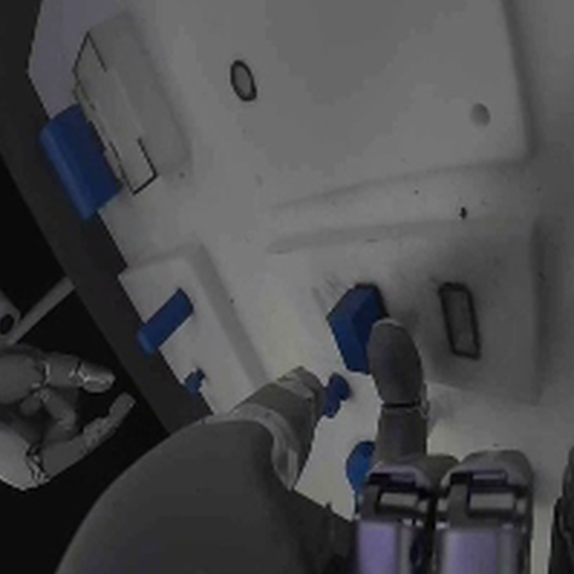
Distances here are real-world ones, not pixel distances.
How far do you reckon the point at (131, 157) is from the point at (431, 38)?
15.7 centimeters
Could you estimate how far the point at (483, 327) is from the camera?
11.4 centimeters
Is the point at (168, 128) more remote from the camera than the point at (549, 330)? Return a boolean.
true
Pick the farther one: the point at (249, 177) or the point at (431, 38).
the point at (249, 177)
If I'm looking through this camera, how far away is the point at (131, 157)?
19.7 centimeters
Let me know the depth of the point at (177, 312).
24.7 centimeters
